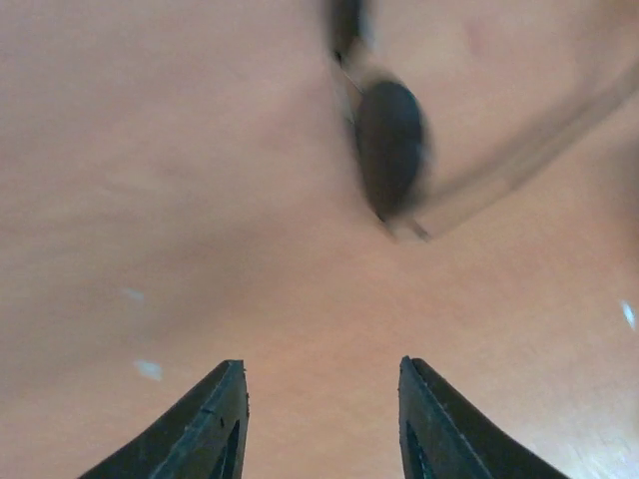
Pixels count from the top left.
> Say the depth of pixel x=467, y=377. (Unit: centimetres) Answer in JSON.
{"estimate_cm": 16}
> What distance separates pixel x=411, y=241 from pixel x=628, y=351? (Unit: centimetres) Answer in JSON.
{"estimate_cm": 10}
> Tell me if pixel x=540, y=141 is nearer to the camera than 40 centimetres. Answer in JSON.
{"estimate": true}
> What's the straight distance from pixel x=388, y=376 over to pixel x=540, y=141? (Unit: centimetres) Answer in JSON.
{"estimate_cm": 12}
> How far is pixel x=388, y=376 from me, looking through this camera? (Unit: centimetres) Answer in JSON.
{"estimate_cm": 16}
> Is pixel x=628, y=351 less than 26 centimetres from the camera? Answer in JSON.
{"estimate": true}
